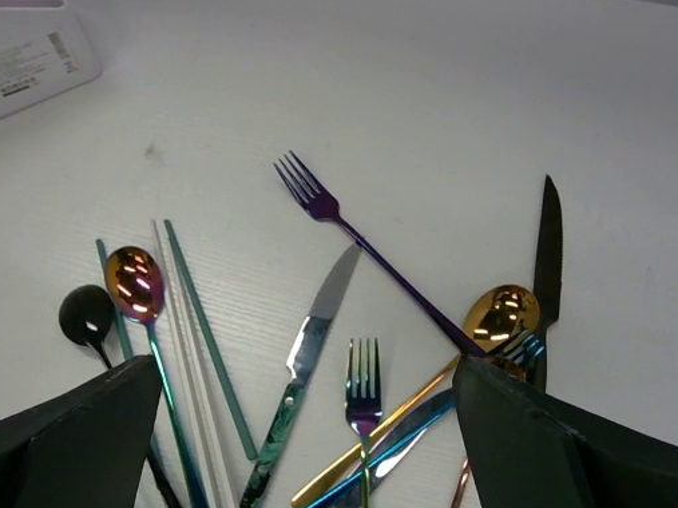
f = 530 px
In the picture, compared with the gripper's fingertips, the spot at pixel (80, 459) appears lower.
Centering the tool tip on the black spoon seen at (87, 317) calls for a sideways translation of 5.8 inches to the left.
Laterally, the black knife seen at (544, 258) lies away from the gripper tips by 6.7 inches to the right.
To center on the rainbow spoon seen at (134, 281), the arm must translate left.
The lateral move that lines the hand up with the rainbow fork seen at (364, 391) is 1.6 inches to the right.
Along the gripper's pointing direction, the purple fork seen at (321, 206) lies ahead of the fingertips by 8.9 inches.
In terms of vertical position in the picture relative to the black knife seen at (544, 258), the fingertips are further down.
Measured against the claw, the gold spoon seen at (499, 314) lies right.
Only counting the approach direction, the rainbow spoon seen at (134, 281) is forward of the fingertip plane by 6.3 inches.
